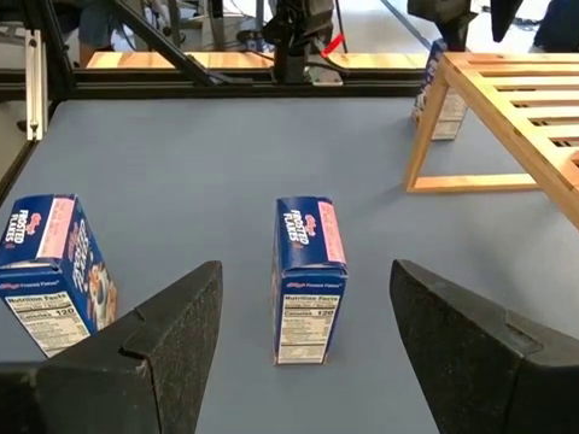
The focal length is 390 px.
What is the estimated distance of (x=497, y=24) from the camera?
48.7 cm

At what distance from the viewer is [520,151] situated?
0.29m

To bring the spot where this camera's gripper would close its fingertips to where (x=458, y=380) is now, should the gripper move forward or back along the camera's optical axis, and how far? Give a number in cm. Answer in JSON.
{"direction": "back", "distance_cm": 3.5}

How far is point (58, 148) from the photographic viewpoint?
508 millimetres

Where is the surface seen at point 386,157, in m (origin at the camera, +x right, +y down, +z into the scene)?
(0.133, -0.083, 0.544)

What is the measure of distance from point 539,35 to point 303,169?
3509 mm

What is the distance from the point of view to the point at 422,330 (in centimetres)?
8.8

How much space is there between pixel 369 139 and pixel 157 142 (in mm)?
302

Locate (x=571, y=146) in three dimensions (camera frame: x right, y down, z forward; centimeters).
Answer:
(20.1, -5.0, 28.2)

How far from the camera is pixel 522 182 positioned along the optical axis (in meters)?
0.51

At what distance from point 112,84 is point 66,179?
21.3cm

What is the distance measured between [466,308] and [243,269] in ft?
1.08

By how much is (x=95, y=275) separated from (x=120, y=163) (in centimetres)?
23.5

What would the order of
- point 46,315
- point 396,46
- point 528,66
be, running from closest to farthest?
point 46,315
point 528,66
point 396,46

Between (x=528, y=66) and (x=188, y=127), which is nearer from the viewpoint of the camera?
(x=528, y=66)

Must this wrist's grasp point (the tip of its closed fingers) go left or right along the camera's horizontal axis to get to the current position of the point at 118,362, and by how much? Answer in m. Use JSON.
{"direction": "left", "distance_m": 0.032}

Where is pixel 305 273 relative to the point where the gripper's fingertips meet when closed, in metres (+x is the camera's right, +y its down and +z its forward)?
(0.003, 0.017, 0.132)

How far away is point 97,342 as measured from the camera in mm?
63

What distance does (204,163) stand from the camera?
508 mm

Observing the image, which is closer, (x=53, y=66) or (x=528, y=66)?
(x=528, y=66)

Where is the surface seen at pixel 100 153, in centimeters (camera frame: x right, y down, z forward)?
(-25.0, -8.4, 50.7)

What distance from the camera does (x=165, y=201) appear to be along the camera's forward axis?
0.45 meters

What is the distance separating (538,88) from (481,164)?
0.678ft

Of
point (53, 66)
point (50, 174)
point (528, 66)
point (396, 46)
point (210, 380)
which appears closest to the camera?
point (210, 380)

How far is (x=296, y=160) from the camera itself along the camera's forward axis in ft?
1.72

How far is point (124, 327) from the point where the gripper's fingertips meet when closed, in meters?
0.06
